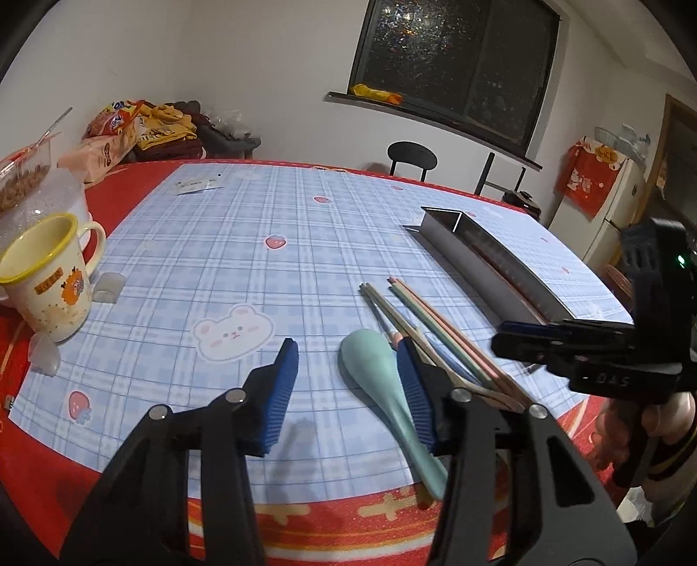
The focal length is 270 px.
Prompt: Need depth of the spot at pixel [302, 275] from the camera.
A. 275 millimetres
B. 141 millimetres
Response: A. 275 millimetres

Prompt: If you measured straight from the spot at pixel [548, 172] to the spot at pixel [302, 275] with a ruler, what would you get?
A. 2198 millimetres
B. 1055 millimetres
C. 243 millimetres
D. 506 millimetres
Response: A. 2198 millimetres

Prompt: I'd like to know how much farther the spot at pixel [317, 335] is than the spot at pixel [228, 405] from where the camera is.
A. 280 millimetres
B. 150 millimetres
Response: B. 150 millimetres

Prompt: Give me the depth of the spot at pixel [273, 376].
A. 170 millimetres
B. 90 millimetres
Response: B. 90 millimetres

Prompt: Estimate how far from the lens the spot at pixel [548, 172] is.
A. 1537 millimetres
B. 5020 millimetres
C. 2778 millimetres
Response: A. 1537 millimetres

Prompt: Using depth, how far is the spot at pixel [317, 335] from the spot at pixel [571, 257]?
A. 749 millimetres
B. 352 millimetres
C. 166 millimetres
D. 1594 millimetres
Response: A. 749 millimetres

